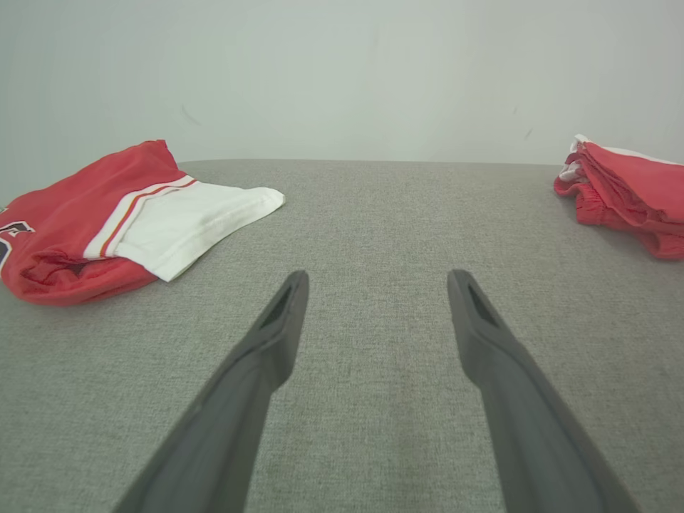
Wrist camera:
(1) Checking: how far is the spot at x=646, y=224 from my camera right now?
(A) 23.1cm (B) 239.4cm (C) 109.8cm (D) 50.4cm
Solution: A
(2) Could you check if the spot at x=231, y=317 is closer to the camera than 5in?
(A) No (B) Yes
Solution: A
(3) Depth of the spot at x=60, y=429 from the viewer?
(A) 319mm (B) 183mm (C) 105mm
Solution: B
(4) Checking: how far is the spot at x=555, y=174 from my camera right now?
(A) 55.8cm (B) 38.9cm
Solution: B
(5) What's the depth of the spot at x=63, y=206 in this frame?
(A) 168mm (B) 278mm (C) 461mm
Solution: B
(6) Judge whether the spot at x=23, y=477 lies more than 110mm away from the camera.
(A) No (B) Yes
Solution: B
